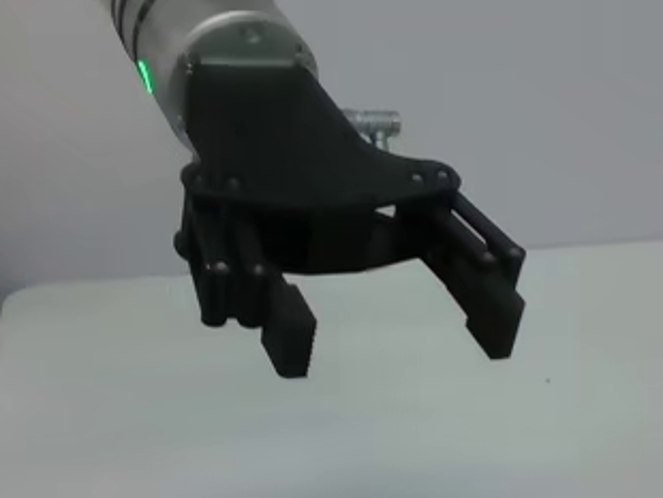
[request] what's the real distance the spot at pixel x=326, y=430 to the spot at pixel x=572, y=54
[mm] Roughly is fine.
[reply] 346mm.
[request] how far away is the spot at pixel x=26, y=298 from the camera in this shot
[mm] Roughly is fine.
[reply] 863mm.
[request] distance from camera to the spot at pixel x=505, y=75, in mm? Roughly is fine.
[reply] 884mm.
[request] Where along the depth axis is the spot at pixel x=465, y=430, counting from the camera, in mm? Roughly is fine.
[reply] 686mm.
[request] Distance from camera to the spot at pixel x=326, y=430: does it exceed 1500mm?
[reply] No.
